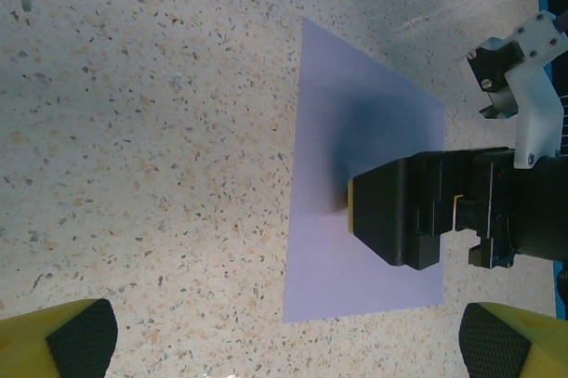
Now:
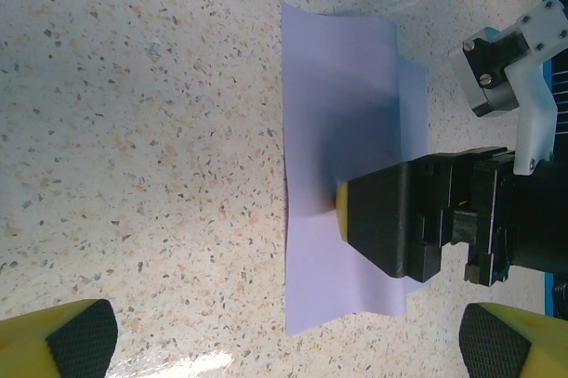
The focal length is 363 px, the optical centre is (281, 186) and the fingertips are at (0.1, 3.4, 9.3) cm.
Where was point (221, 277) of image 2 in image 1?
[235, 292]
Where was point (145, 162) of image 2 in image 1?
[166, 183]
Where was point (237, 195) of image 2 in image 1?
[250, 214]
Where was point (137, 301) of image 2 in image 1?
[156, 313]
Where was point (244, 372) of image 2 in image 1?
out of view
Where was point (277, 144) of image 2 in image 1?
[287, 167]
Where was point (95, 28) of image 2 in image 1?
[125, 64]
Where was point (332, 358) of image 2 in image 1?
[340, 375]
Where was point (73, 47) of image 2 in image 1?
[106, 81]
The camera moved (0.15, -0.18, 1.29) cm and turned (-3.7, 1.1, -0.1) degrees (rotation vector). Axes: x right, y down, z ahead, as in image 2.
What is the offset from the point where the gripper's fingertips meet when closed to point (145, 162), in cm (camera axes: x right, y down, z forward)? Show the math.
Match in image 1: (166, 183)
Lens distortion: small
Corrected for the turn = (166, 183) rotated by (3.7, -1.1, 0.1) degrees = (158, 159)
Disparity in x = 158 − 145 = 13 px
Pixels from centre = 158 − 281 = -123 px
Depth = (focal length × move right − pixels from centre × move ahead) ÷ disparity = (363 × 0.15 − (-123) × 1.29) ÷ 13 = (54.45 − (-158.67)) ÷ 13 = 213.12 ÷ 13 = 16.4 cm
Right of the camera = (x − centre x) × depth ÷ focal length = (145 − 281) × 16.4 ÷ 363 = -6.1 cm
Down from the camera = (y − centre y) × depth ÷ focal length = (162 − 186) × 16.4 ÷ 363 = -1.1 cm
Offset = (right, down, depth) − fingertips = (-6.1, -1.1, 16.4) − (0.1, 3.4, 9.3) = (-6.2, -4.5, 7.1) cm
Would the fingertips close on that exact spot? no
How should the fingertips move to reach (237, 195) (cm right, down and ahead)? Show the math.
Match in image 1: (250, 214)
Lens distortion: small
Corrected for the turn = (250, 214) rotated by (3.7, -1.1, 0.1) degrees = (243, 190)
Disparity in x = 243 − 237 = 6 px, too small to triangulate
Depth by eye ≈ 18.9 cm
Right of the camera = (x − centre x) × depth ÷ focal length = (237 − 281) × 18.9 ÷ 363 = -2.3 cm
Down from the camera = (y − centre y) × depth ÷ focal length = (195 − 186) × 18.9 ÷ 363 = 0.5 cm
Offset = (right, down, depth) − fingertips = (-2.3, 0.5, 18.9) − (0.1, 3.4, 9.3) = (-2.4, -2.9, 9.6) cm
Would the fingertips close on that exact spot? no
